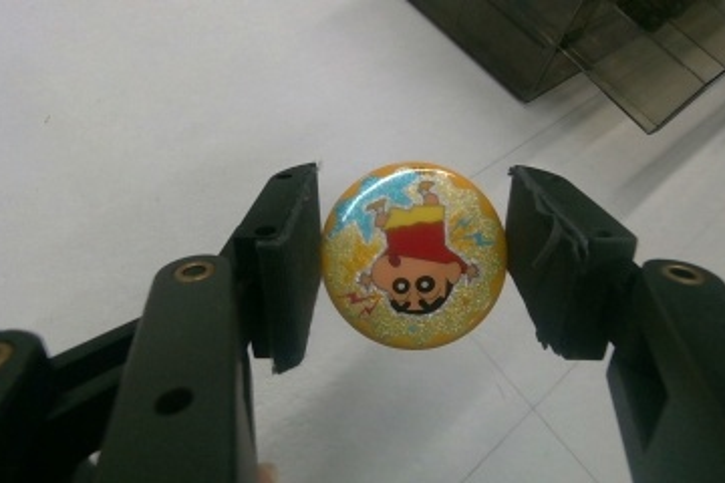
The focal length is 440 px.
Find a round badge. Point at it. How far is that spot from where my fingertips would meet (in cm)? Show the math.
Where the fingertips would meet: pixel (404, 222), depth: about 10.8 cm
Round badge: pixel (411, 236), depth: about 9.2 cm
Ahead = object depth - fingertip depth = 9.2 - 10.8 = -1.6 cm
Right of the fingertips: about 0.1 cm
Down from the fingertips: about 0.4 cm
Total distance = sqrt(ahead^2 + right^2 + down^2) = sqrt((-1.6)^2 + 0.1^2 + 0.4^2) = 1.7 cm
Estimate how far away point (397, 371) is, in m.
0.17
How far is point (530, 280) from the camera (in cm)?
9.3
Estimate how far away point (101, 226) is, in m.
0.18
